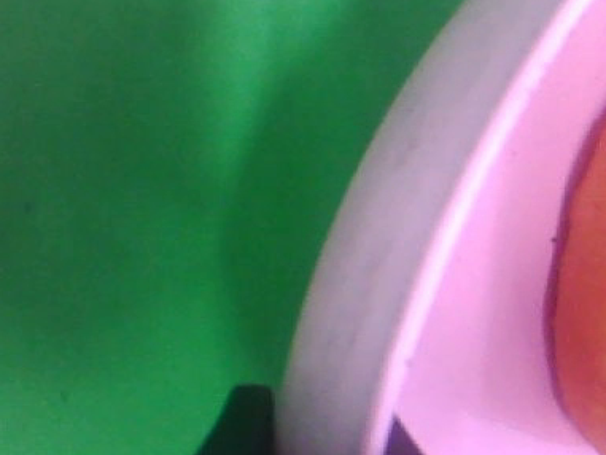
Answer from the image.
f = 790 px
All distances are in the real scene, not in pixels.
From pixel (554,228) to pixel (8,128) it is 9.9 centimetres.
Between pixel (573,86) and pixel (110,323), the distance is 9.6 centimetres.
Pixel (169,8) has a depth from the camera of 15.2 centimetres.
